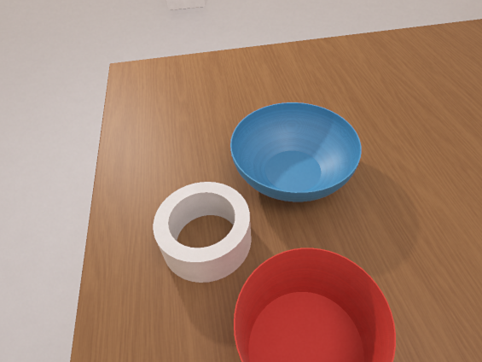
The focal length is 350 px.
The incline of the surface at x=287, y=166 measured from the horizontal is 0 deg.
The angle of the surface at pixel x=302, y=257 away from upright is 5 deg.
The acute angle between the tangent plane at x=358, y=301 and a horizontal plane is 84 deg.
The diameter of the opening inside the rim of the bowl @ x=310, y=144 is 17.0 centimetres.
